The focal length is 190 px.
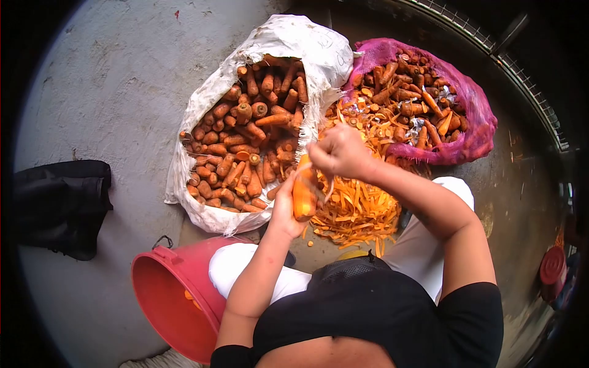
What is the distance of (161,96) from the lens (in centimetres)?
53.3

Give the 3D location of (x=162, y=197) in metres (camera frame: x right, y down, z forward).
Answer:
(-0.706, 0.022, 0.760)

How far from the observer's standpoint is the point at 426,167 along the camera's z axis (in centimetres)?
73.3

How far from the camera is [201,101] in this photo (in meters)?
0.61

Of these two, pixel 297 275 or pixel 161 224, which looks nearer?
pixel 297 275

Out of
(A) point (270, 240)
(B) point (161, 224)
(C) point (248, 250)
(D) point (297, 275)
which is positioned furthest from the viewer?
(B) point (161, 224)

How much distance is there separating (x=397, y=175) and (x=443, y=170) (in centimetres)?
72.2

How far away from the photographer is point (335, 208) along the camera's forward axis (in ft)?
2.41

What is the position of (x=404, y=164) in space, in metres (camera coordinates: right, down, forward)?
(0.465, -0.130, 0.756)

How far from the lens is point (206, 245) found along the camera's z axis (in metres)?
0.64

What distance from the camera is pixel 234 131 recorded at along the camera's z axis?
778mm

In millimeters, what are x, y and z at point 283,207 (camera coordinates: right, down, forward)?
(-30, 24, 316)

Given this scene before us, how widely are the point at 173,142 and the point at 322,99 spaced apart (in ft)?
2.30

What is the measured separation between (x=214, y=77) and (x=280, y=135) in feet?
1.33

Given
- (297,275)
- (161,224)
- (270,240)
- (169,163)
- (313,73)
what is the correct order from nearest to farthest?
(270,240) → (297,275) → (313,73) → (169,163) → (161,224)

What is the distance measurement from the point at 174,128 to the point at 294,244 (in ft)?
2.62

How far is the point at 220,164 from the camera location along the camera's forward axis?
784 millimetres

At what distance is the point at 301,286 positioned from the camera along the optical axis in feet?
1.38

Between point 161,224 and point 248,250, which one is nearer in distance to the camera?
point 248,250

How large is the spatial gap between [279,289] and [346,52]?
840 millimetres

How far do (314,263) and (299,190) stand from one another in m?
0.62

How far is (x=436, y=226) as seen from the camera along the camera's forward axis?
0.24 metres
